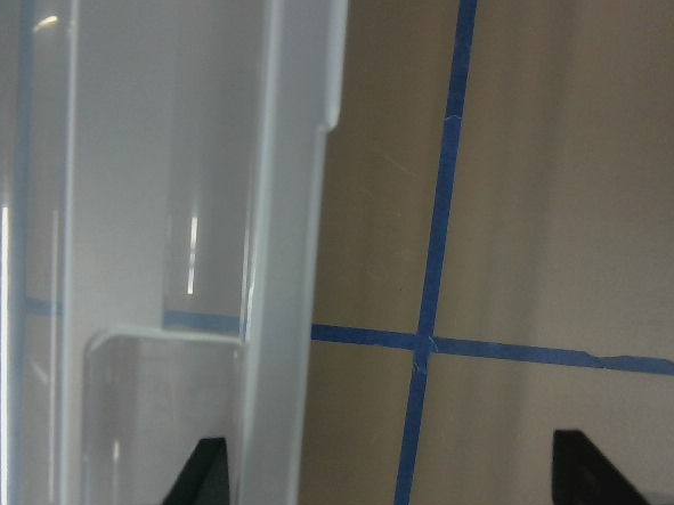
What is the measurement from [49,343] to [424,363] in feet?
0.74

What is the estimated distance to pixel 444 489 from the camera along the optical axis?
1.105 ft

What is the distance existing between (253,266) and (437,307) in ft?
0.37

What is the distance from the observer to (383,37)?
0.30 meters

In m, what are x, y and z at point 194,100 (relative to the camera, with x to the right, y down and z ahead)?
(-0.081, -0.086, 0.303)

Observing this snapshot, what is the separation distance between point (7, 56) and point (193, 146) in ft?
0.37

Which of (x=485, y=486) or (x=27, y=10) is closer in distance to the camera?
(x=27, y=10)

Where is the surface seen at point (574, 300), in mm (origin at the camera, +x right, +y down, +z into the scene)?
(146, 29, 323)

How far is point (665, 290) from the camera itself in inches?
12.71

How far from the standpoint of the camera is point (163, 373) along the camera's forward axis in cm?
32.0

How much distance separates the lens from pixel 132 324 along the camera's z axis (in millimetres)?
318

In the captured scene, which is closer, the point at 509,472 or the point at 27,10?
the point at 27,10

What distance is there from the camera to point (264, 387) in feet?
1.06

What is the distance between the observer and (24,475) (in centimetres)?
32.8

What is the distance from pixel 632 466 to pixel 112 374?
333 mm

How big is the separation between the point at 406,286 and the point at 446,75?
0.411 ft

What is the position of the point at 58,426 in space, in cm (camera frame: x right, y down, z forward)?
(-16.9, 10.6, 32.5)

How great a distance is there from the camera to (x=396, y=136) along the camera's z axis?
12.13 inches

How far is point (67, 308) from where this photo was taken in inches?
12.45

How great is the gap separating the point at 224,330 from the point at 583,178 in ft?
0.77
